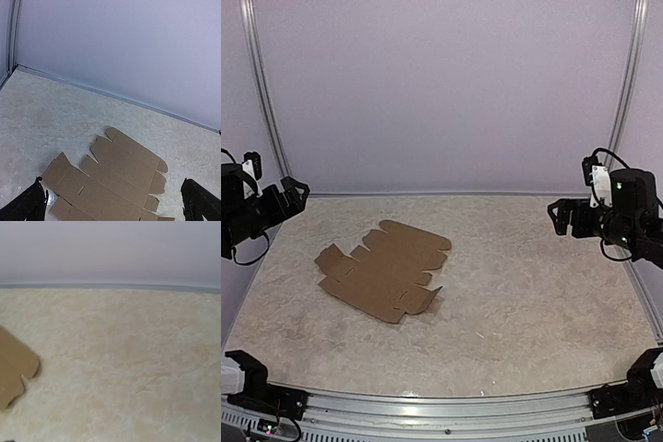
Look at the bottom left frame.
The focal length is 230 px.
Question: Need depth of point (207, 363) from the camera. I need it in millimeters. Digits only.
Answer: 408

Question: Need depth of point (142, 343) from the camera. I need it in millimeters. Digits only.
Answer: 463

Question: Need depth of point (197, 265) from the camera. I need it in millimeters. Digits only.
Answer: 519

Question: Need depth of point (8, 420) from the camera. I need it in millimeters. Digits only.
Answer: 398

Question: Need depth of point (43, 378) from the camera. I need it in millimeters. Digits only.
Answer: 447

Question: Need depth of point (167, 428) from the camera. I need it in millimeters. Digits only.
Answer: 346

